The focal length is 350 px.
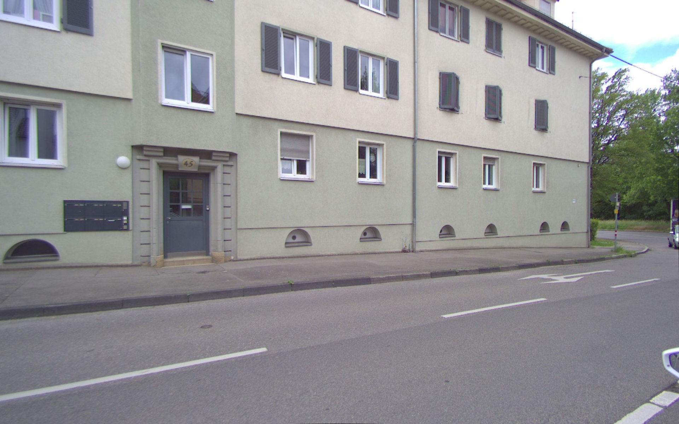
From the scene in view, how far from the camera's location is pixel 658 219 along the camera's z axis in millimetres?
51353

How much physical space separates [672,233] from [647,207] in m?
41.8

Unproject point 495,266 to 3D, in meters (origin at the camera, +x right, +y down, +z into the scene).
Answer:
(4.82, 1.57, 10.94)

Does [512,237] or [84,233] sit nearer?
[84,233]

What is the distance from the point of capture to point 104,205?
8.37 m

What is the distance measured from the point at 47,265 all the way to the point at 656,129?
5760cm

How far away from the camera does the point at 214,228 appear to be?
31.8 feet

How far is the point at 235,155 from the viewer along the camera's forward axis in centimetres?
998

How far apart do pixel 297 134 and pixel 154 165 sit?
4.25 m

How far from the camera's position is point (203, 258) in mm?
9653

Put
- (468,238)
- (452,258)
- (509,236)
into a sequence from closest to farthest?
(452,258)
(468,238)
(509,236)

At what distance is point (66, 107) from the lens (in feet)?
26.2

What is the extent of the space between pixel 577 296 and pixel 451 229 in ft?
26.0

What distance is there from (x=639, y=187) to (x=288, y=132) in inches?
2329

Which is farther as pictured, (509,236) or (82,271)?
(509,236)

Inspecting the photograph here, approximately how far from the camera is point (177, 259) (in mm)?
9321

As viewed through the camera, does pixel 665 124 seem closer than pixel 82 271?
No

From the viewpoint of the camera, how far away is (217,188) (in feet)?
31.7

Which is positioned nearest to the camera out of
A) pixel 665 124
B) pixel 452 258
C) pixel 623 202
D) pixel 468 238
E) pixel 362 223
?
pixel 452 258

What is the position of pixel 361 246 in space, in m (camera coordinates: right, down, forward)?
(0.69, 1.10, 12.35)

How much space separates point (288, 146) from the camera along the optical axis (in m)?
11.0

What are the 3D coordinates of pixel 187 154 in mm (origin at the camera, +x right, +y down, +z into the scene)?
(-4169, -1568, 9402)

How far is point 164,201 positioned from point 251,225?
7.77ft
